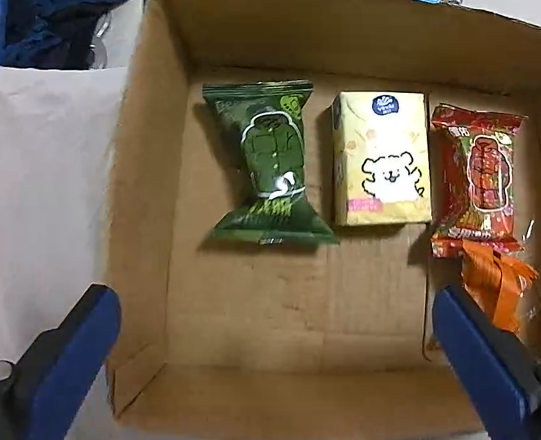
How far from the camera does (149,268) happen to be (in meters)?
0.243

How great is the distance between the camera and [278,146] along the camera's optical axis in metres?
0.251

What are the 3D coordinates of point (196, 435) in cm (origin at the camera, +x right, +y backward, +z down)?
(-3.6, -17.4, 10.8)

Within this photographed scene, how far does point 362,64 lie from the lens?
280 millimetres

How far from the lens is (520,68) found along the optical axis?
25.0 cm

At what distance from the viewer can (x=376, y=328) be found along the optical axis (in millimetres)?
285

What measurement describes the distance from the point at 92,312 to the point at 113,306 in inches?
0.50

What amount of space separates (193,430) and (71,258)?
0.589 feet

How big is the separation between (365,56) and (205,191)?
0.512 ft

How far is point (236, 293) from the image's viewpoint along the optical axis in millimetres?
285

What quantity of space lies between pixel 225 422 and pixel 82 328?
13.1cm

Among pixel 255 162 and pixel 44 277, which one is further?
pixel 44 277

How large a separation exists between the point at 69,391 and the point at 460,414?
208 millimetres

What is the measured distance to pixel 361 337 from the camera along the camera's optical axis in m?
0.284

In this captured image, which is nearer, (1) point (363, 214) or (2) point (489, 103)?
(1) point (363, 214)

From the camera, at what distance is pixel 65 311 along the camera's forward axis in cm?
28.5

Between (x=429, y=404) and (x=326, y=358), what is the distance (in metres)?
0.088

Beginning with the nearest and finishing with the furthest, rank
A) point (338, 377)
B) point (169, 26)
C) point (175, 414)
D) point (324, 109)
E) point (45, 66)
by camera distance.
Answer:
point (175, 414)
point (169, 26)
point (338, 377)
point (324, 109)
point (45, 66)

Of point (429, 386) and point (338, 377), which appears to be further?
point (338, 377)

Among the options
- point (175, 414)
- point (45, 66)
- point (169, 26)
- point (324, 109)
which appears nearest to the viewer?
point (175, 414)

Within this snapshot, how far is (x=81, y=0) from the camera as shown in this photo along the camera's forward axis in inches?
23.09

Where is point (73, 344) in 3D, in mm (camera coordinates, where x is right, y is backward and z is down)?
(-47, -83, 31)

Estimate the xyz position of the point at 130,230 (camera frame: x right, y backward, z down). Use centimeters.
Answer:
(-7.7, -21.0, 0.7)
